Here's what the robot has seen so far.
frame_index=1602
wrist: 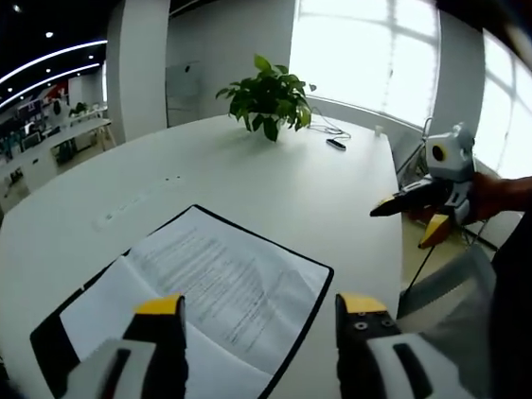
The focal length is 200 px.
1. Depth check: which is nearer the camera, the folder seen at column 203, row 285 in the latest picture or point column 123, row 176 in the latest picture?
It's the folder seen at column 203, row 285 in the latest picture.
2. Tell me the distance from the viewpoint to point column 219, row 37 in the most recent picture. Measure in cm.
212.1 cm, roughly.
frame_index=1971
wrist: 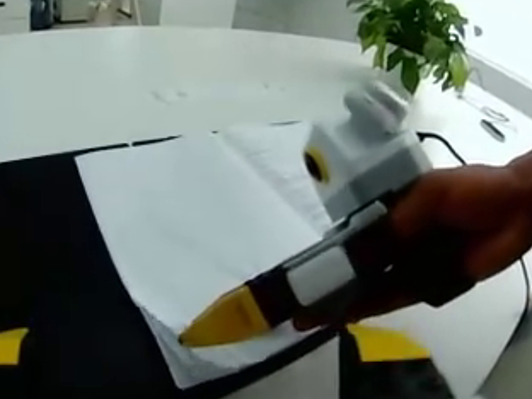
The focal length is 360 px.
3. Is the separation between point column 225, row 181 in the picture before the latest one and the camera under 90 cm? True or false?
True
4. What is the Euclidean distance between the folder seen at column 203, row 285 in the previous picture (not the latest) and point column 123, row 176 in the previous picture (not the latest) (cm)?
The distance is about 49.9 cm.
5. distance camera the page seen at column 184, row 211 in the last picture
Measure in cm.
Close to 33.8 cm.
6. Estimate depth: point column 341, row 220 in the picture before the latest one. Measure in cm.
I'd say 41.9 cm.
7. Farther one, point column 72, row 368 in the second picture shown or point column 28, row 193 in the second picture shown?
Point column 28, row 193 in the second picture shown is farther.
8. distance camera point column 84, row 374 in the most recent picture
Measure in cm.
Point column 84, row 374 in the most recent picture sits about 19.0 cm away.
